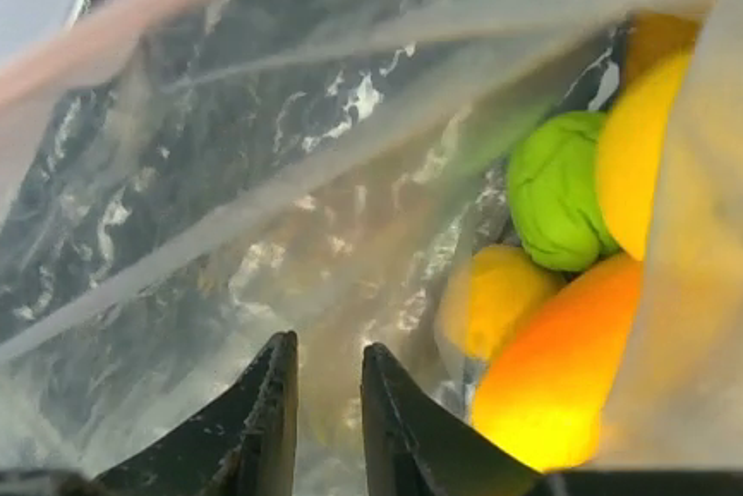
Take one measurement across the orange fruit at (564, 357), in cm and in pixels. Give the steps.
Real size ≈ 4.5 cm
Endpoints: (509, 342), (617, 372)
Size in the image = √((617 − 509)² + (372 − 342)²) = 112 px
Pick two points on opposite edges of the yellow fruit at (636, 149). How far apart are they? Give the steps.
Real size ≈ 2.1 cm
Endpoints: (599, 141), (660, 155)
Size in the image = √((660 − 599)² + (155 − 141)²) = 63 px
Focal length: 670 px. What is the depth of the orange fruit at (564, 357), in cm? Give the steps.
Distance = focal length × real size / size in the image = 670 × 4.5 / 112 = 26.9 cm
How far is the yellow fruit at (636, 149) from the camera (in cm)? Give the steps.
Distance = focal length × real size / size in the image = 670 × 2.1 / 63 = 22.3 cm
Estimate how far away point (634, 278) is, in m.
0.247
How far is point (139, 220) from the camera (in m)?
0.470
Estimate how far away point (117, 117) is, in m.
0.473
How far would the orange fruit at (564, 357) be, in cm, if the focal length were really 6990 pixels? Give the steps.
Distance = focal length × real size / size in the image = 6990 × 4.5 / 112 = 280.8 cm
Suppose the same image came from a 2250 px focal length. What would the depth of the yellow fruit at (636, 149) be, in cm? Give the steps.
Distance = focal length × real size / size in the image = 2250 × 2.1 / 63 = 75.0 cm
